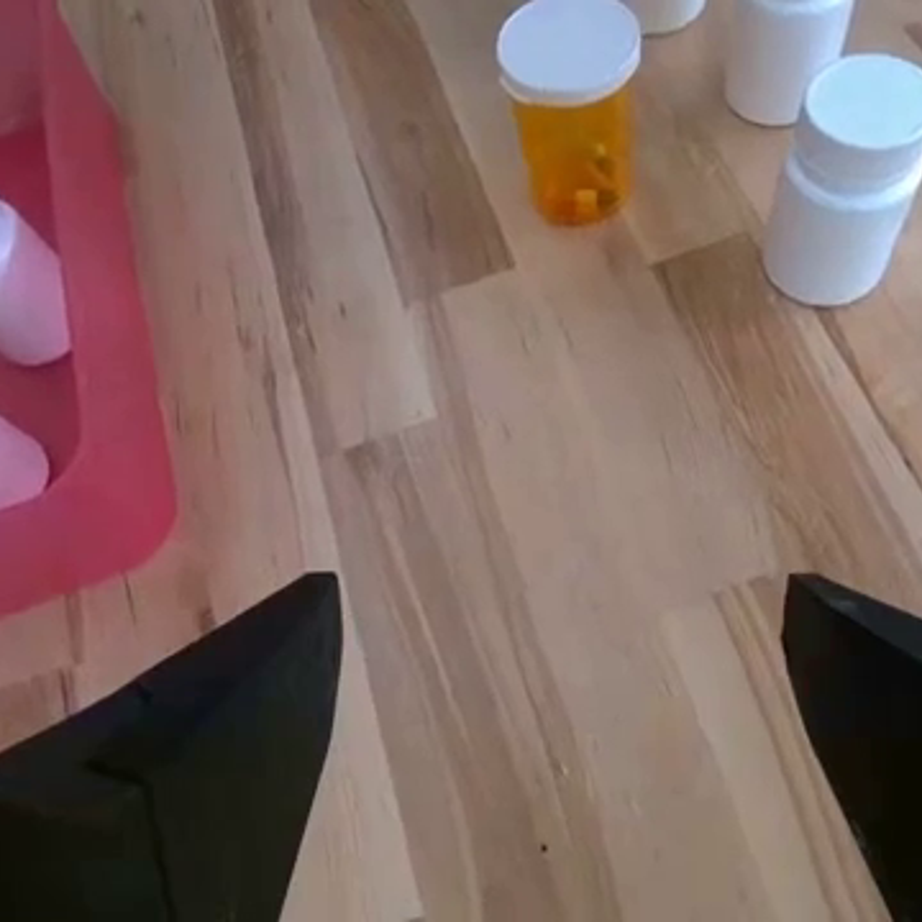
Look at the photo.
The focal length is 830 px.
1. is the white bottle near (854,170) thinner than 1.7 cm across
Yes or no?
No
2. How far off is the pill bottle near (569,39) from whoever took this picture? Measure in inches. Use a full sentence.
The distance from the camera to the pill bottle near (569,39) is 10.1 in.
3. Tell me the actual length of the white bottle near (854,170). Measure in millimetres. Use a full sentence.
The object referred to as the white bottle near (854,170) is roughly 75 mm long.
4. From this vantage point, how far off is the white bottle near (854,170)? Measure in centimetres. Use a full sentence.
From the viewpoint of this photo, the white bottle near (854,170) is 22.7 cm away.
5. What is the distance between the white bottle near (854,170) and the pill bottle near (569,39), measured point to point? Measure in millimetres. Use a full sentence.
A string stretched from the white bottle near (854,170) to the pill bottle near (569,39) would measure 96 mm.
